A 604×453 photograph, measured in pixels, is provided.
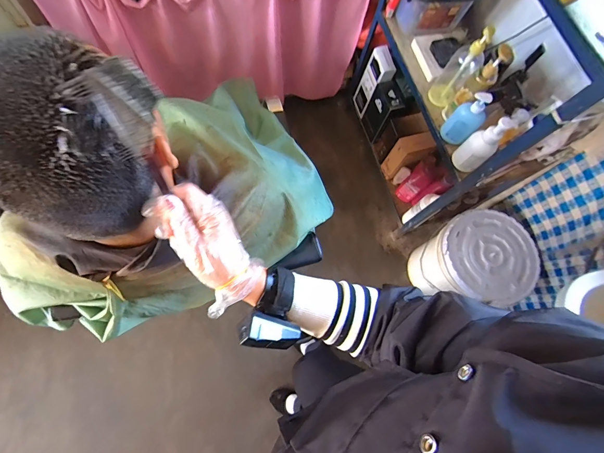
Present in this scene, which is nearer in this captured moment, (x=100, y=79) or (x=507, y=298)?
(x=100, y=79)

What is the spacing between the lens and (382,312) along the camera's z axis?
1.257ft

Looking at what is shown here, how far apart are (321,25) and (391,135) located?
533 mm

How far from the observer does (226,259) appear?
0.34 metres

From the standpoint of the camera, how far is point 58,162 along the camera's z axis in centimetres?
25.6

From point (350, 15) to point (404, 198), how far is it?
791 millimetres

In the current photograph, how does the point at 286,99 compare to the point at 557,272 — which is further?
the point at 286,99

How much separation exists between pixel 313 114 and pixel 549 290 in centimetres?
127.5

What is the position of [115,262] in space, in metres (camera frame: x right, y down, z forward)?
(-0.248, 0.048, 0.423)

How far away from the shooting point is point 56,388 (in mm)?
1182

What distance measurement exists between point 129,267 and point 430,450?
0.40m

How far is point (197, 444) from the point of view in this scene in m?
1.16

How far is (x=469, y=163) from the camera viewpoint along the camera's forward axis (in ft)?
3.22

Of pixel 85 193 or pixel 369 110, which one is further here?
pixel 369 110

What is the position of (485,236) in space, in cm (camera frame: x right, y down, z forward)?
(68.5, 3.8, 118.7)

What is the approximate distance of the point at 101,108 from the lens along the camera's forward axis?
0.26m

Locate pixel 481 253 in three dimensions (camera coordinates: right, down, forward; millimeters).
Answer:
(658, 100, 1166)

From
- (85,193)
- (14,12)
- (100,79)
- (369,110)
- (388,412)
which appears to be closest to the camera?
(388,412)

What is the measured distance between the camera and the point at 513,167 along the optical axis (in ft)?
3.37

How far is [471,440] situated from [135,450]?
138.1 centimetres

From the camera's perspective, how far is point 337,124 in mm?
1672

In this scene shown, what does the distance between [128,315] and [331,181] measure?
1272 millimetres

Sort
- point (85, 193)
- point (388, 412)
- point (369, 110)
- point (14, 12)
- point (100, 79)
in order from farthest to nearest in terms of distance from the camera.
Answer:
point (369, 110), point (14, 12), point (85, 193), point (100, 79), point (388, 412)
